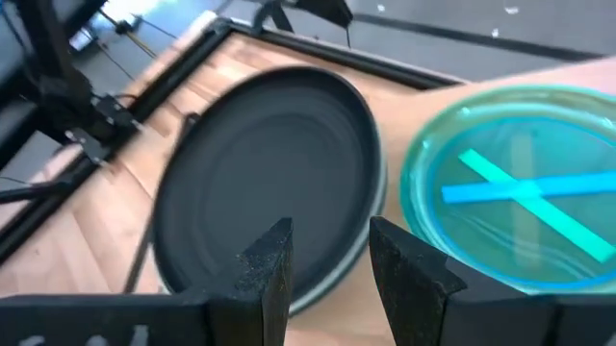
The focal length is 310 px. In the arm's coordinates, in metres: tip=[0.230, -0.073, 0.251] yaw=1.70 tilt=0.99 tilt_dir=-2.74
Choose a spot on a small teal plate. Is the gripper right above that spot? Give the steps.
Small teal plate: at (521, 192)
Going straight down, the gripper lands at: (392, 296)
Gap right in the picture ~ 0.090 m
Gap up in the picture ~ 0.058 m
Picture right, in the arm's axes = (cos(yaw), sin(yaw)) = (cos(1.70), sin(1.70)) = (-0.129, 0.992)
Picture up, in the arm's axes = (-sin(yaw), cos(yaw)) = (-0.992, -0.129)
Move = gap right * picture right + gap up * picture up = 0.090 * (-0.129, 0.992) + 0.058 * (-0.992, -0.129) = (-0.069, 0.082) m
New position = tip + move = (0.230, -0.073) + (-0.069, 0.082) = (0.161, 0.009) m
Length of the move = sqrt((-0.069)**2 + 0.082**2) = 0.107 m
Lined up (within 0.02 m)? 0.107 >= 0.02, so no
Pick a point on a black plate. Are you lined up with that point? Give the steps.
Black plate: at (269, 164)
Going straight down, the gripper lands at: (392, 296)
Gap right in the picture ~ -0.076 m
Gap up in the picture ~ 0.099 m
Picture right, in the arm's axes = (cos(yaw), sin(yaw)) = (cos(1.70), sin(1.70)) = (-0.129, 0.992)
Picture up, in the arm's axes = (-sin(yaw), cos(yaw)) = (-0.992, -0.129)
Move = gap right * picture right + gap up * picture up = -0.076 * (-0.129, 0.992) + 0.099 * (-0.992, -0.129) = (-0.088, -0.088) m
New position = tip + move = (0.230, -0.073) + (-0.088, -0.088) = (0.142, -0.161) m
Length of the move = sqrt((-0.088)**2 + (-0.088)**2) = 0.124 m
Lined up (within 0.02 m)? 0.124 >= 0.02, so no
